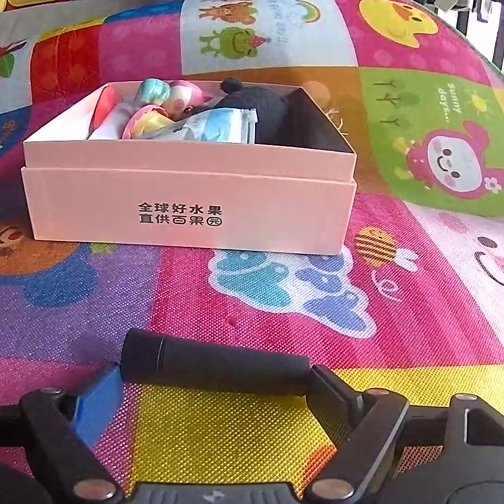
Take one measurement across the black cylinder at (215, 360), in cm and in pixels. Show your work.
Real span ≈ 1.8 cm
Opposite edges: (211, 390), (218, 343)
Span in pixels = sqrt((218 - 211)^2 + (390 - 343)^2) = 48 px
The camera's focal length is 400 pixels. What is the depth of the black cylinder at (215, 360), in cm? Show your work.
Distance from the camera = focal length * real span / span in pixels = 400 * 1.8 / 48 = 15.0 cm
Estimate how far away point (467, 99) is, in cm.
38.3
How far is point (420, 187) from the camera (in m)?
0.368
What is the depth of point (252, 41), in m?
0.408
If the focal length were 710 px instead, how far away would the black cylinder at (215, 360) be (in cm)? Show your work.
Distance from the camera = focal length * real span / span in pixels = 710 * 1.8 / 48 = 26.6 cm
